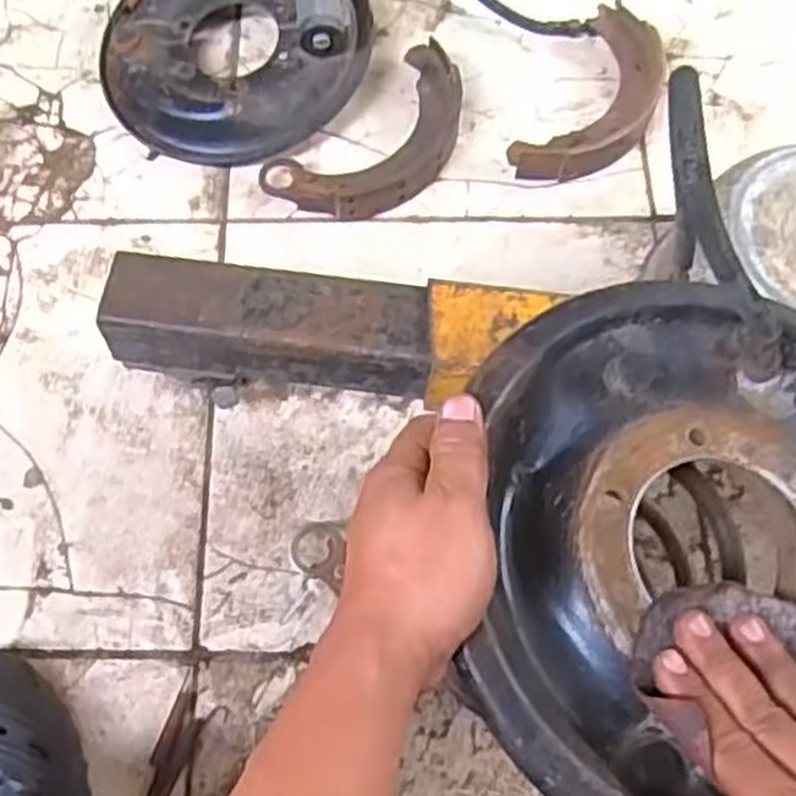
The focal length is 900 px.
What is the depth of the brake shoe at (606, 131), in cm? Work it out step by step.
Edge pixels: (632, 13), (524, 180)
Physical size across the view ≈ 19.7 cm
Size in pixels = √((632 − 524)² + (180 − 13)²) = 199 px
Depth = focal length × physical size / size in pixels = 900 × 19.7 / 199 = 89.1 cm
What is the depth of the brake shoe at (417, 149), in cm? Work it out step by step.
Edge pixels: (265, 194), (445, 51)
Physical size across the view ≈ 22.4 cm
Size in pixels = √((445 − 265)² + (194 − 51)²) = 230 px
Depth = focal length × physical size / size in pixels = 900 × 22.4 / 230 = 87.7 cm
